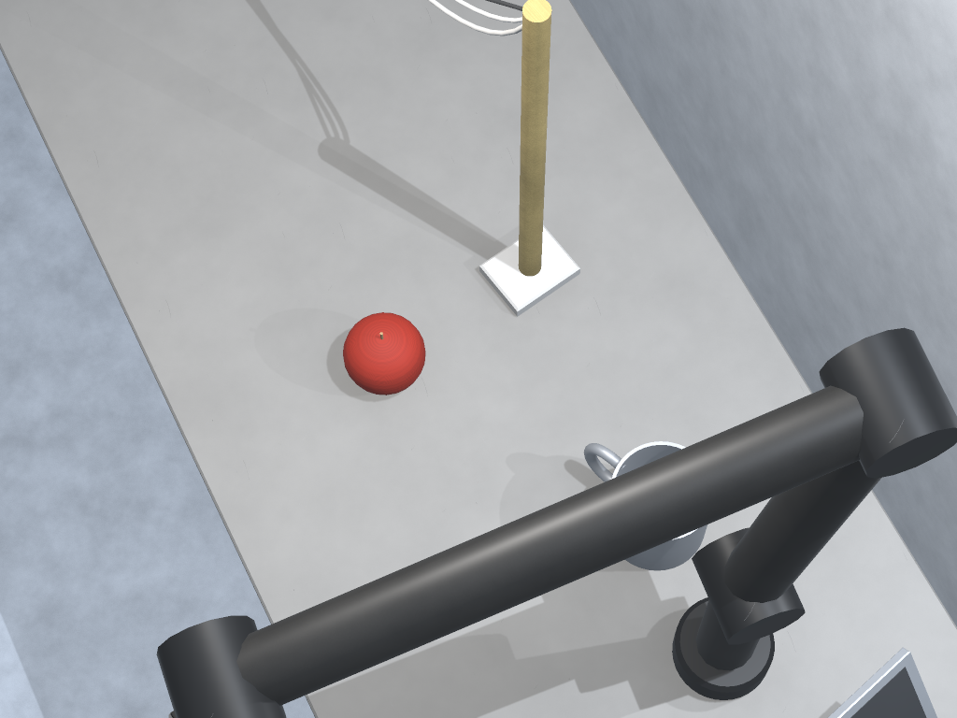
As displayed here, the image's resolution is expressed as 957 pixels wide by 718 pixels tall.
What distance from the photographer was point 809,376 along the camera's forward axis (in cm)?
227.9

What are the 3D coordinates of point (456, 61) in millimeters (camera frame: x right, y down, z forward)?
(-21, -284, 1848)

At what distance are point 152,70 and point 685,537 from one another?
2.277 feet

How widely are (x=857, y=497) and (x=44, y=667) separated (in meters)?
1.388

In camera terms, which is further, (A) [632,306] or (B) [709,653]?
(A) [632,306]

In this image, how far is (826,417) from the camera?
1134 mm

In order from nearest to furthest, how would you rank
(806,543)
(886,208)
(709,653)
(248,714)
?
(248,714)
(806,543)
(709,653)
(886,208)

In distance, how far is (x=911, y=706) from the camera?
1.473 metres

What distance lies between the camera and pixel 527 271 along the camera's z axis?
1732 mm

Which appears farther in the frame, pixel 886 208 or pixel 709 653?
pixel 886 208

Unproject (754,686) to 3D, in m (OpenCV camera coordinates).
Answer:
(0.227, 0.269, 1.588)

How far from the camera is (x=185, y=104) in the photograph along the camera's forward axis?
183.3 cm

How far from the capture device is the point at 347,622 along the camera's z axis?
3.775 ft

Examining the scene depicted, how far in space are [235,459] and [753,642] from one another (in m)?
0.483

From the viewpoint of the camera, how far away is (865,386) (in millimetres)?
1131

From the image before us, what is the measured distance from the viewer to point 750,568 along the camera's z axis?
136.4 cm

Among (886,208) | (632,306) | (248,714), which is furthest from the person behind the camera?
(886,208)

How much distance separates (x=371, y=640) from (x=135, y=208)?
0.754 meters

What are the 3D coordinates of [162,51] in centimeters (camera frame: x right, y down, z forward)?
(-30.3, -29.4, 185.6)

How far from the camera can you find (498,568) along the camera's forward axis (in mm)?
1143

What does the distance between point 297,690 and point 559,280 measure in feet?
2.184

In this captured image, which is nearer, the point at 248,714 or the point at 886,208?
the point at 248,714

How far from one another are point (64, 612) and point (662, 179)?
1013mm
